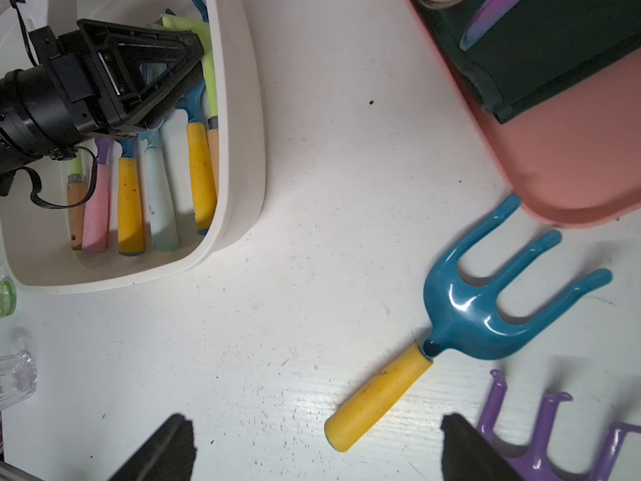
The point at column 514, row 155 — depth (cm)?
21.7
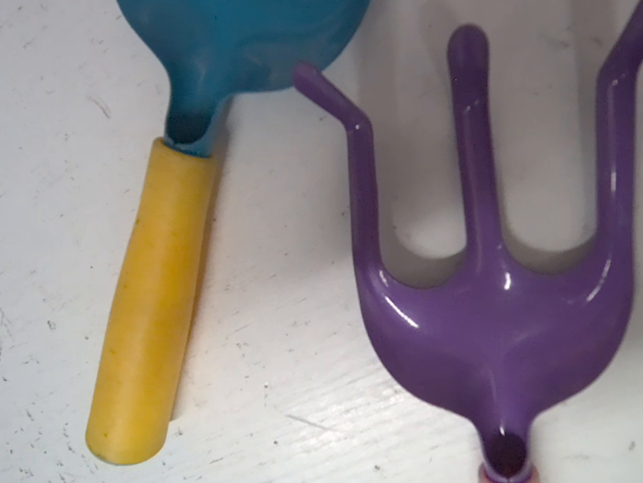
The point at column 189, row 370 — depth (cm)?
17.0
